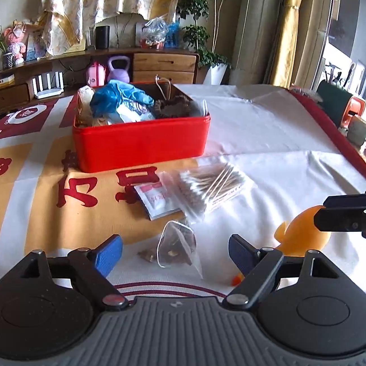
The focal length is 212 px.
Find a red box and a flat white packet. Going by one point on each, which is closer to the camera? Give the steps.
Red box: pixel (141, 143), depth ≈ 24.8 cm
Flat white packet: pixel (154, 201), depth ≈ 21.5 cm
Compare the depths: 21.5 < 24.8
Closer: flat white packet
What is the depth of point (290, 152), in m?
0.334
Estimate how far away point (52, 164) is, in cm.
25.5
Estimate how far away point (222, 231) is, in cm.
20.5
